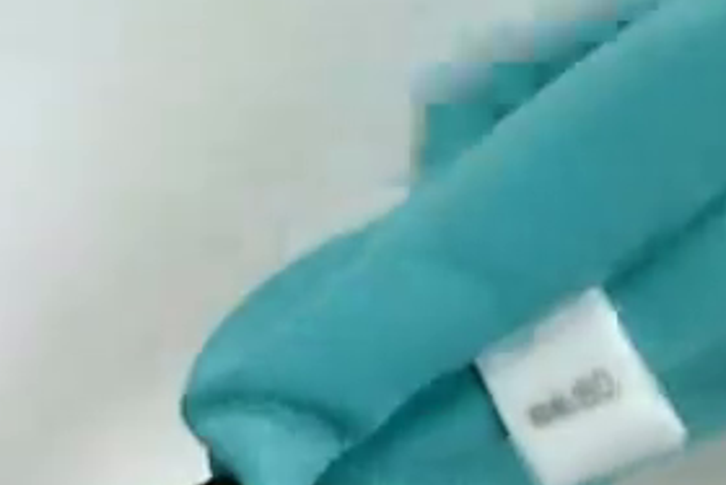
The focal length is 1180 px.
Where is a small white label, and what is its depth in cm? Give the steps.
Pixel: (582, 405)
Edge pixels: (536, 326), (619, 470)
Size in pixels = √((619 − 536)² + (470 − 326)²) = 166 px
Real size ≈ 2.2 cm
Depth = focal length × real size ÷ size in pixels = 1180 × 2.2 ÷ 166 = 15.6 cm
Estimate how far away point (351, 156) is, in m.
0.197
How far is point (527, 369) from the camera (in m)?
0.147
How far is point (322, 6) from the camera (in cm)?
19.0
